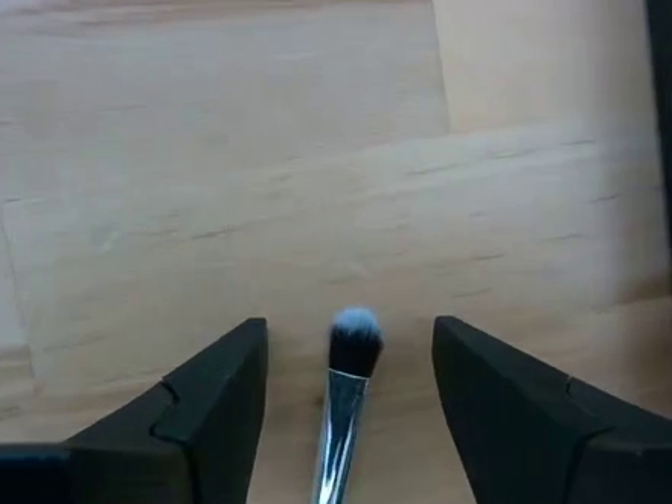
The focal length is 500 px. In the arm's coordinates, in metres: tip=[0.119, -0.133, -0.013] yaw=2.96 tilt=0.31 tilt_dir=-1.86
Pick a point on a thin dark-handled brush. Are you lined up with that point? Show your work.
Thin dark-handled brush: at (345, 399)
Where the gripper would land: (359, 337)
Offset right in the image ≈ -0.003 m
Offset up in the image ≈ -0.014 m
Image right, in the arm's axes = (cos(yaw), sin(yaw)) = (cos(2.96), sin(2.96)) = (-0.984, 0.181)
Image up, in the arm's axes = (-sin(yaw), cos(yaw)) = (-0.181, -0.984)
Move = offset right × image right + offset up × image up = -0.003 × (-0.984, 0.181) + (-0.014) × (-0.181, -0.984) = (0.005, 0.013) m
New position = tip + move = (0.119, -0.133) + (0.005, 0.013) = (0.124, -0.120) m
Length of the move = √(0.005² + 0.013²) = 0.014 m
Lined up (within 0.02 m)? 0.014 < 0.02, so yes
